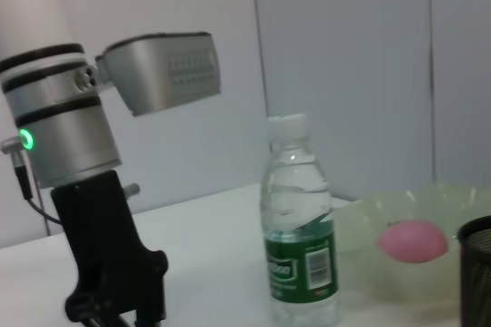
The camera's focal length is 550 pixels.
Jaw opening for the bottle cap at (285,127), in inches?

0.7 inches

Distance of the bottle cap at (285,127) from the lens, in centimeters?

42.3 centimeters

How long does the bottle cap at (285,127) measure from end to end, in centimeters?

3.1 centimeters

